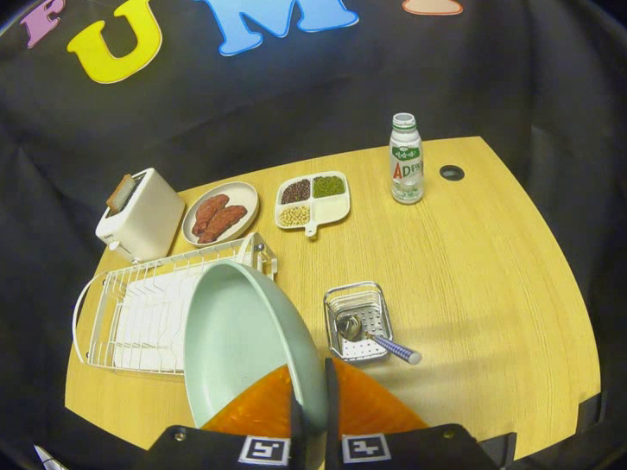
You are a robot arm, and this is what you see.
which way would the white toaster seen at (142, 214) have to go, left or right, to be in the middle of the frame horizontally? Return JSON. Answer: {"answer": "right"}
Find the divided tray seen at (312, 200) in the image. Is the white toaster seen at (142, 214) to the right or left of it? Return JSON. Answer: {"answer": "left"}
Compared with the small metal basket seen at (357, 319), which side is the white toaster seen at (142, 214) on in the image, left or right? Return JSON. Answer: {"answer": "left"}
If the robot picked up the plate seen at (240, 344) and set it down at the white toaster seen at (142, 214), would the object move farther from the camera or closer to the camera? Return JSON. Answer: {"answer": "farther"}
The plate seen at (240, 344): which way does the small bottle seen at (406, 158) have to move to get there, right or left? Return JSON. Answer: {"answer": "left"}
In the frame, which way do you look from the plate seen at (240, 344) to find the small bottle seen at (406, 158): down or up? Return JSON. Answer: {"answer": "up"}
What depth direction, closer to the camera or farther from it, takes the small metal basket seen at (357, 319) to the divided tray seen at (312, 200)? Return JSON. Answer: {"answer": "farther"}
